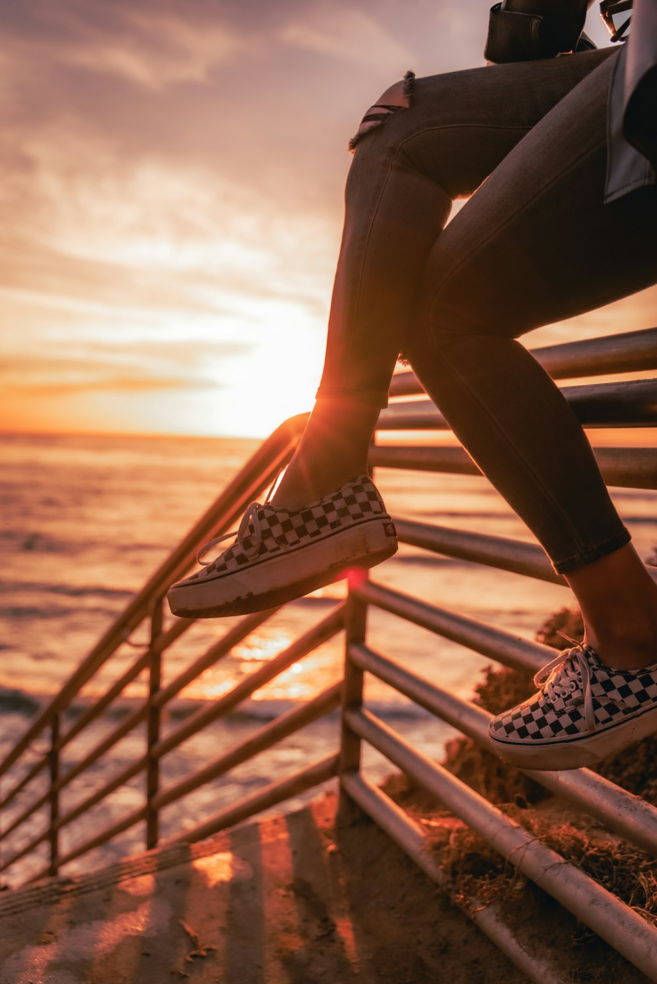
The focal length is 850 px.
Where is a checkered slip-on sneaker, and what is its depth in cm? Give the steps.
Pixel: (289, 552)
Edges: (169, 605), (384, 511)
Size in the image = √((384 - 169)² + (605 - 511)²) = 235 px
True size ≈ 26.0 cm
Depth = focal length · true size / size in the image = 850 · 26.0 / 235 = 94.0 cm
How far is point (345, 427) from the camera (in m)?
0.95
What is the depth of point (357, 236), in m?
0.92
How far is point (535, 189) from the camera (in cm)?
80.7
